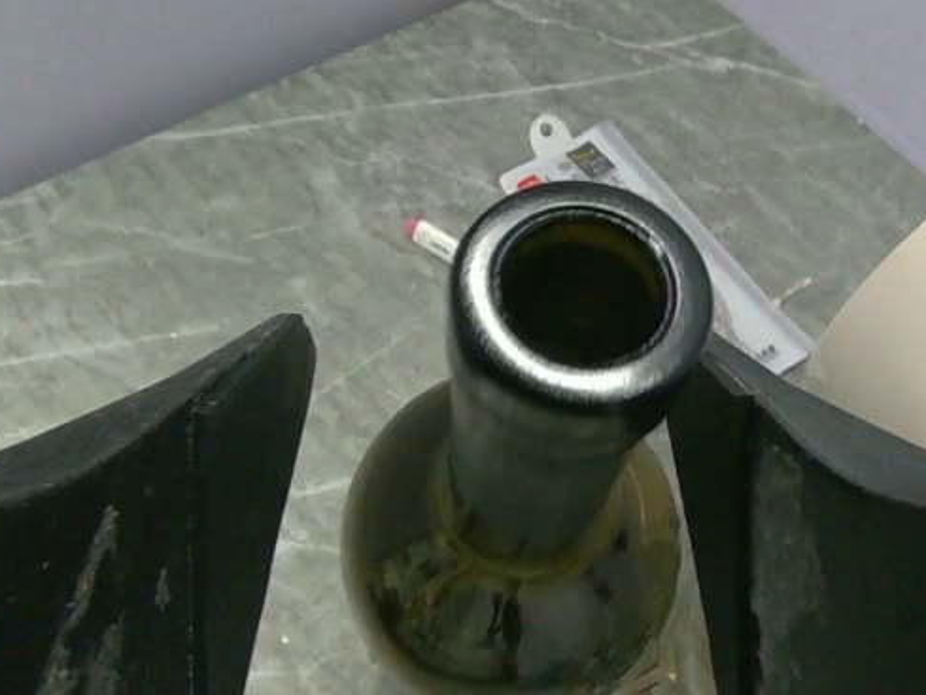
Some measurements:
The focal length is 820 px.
Input: Would the small brown bottle at pixel (511,529) need a longer hook than the marker at pixel (428,233) to pull it in to the camera?
Output: no
Input: If the gripper moved sideways into the marker at pixel (428,233), which side of the gripper, right or left, would trail behind the contact, as the camera sees it?
Output: right
